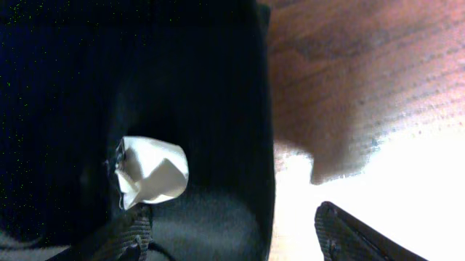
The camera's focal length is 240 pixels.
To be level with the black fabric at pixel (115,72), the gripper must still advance 3.8 centimeters.
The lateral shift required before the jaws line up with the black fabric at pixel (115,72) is 5.4 centimeters left.
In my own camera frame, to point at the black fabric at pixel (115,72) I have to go up.
